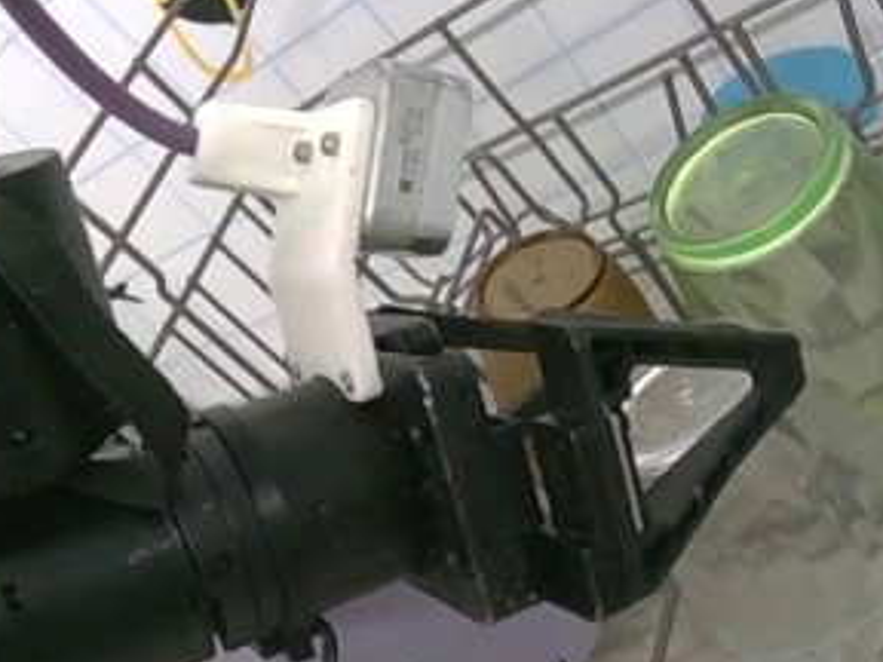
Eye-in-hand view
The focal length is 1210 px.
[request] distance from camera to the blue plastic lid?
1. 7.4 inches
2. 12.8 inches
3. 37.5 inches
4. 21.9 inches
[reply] 4
